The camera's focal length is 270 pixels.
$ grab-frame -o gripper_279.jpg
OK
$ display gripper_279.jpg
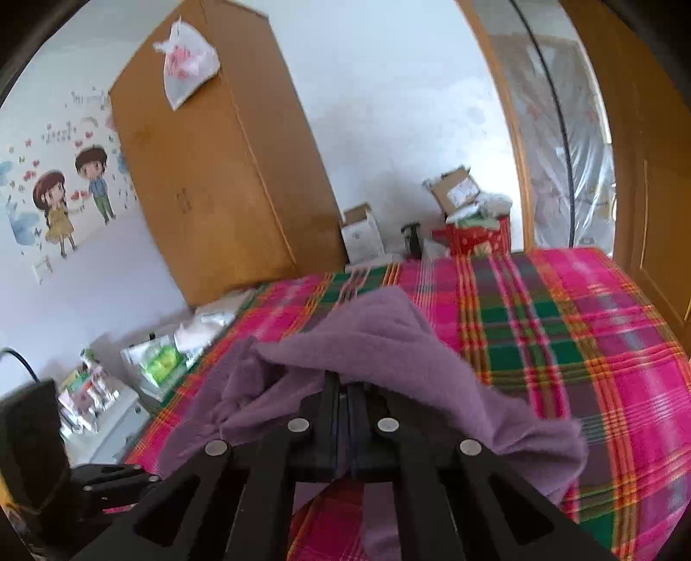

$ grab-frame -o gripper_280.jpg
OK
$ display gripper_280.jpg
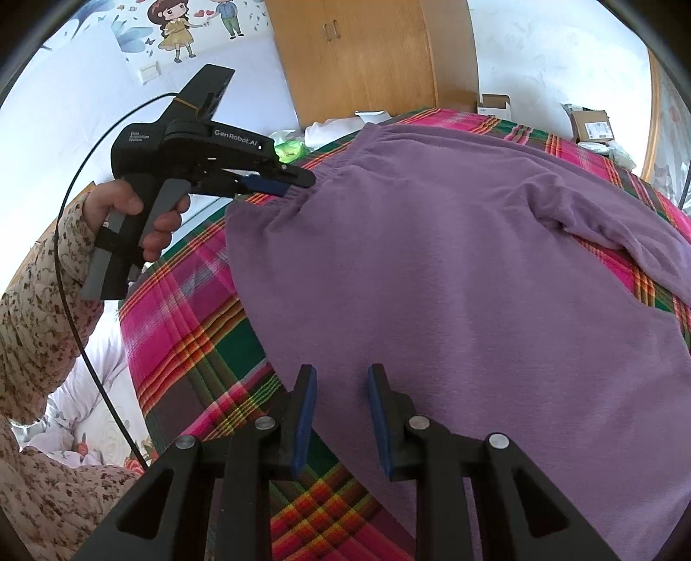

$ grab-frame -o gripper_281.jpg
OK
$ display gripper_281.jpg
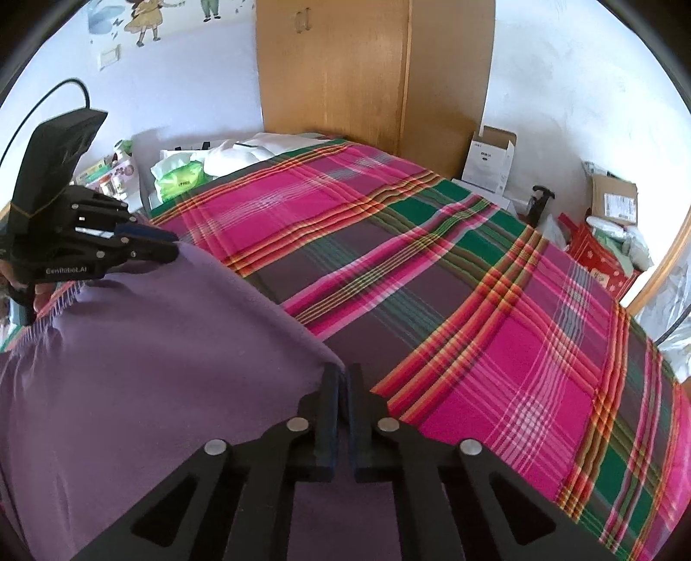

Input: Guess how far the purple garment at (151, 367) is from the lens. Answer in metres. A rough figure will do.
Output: 0.12 m
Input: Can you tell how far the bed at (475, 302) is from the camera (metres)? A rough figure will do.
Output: 0.16 m
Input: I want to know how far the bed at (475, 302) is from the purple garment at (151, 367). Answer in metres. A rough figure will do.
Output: 0.21 m
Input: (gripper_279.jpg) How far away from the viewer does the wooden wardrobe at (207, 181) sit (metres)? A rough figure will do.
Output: 0.85 m
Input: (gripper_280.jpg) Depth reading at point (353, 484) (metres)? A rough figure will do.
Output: 0.10 m
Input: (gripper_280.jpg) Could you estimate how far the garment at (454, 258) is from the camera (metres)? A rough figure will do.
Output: 0.16 m
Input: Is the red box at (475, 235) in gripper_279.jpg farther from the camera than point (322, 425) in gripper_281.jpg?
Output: Yes
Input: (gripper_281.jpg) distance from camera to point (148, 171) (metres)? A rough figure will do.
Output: 0.83 m
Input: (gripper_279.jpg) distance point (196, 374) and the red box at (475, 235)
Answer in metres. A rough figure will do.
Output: 1.04 m
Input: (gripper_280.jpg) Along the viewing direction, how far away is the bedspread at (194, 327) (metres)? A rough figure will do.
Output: 0.18 m
